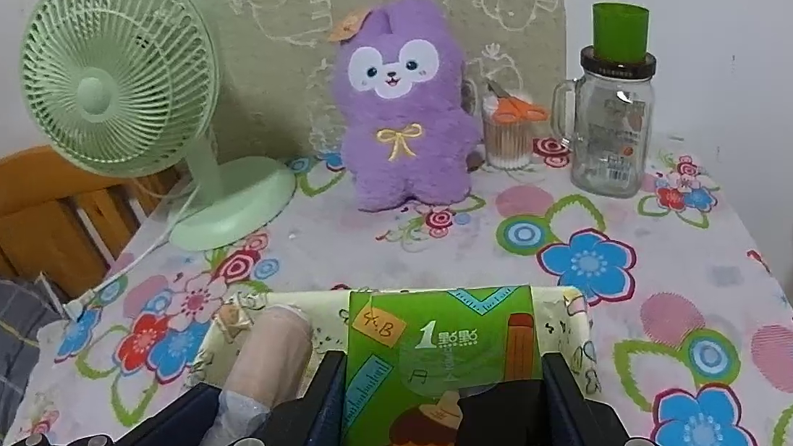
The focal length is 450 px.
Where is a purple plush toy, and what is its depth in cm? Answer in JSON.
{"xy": [402, 101], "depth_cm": 40.1}
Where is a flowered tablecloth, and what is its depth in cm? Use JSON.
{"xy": [592, 261], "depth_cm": 36.2}
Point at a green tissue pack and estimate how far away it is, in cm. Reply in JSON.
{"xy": [443, 406], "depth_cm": 10.0}
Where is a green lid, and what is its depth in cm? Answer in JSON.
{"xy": [621, 33], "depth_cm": 32.9}
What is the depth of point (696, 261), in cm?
34.5
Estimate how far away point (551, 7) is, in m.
0.43
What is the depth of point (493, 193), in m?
0.45
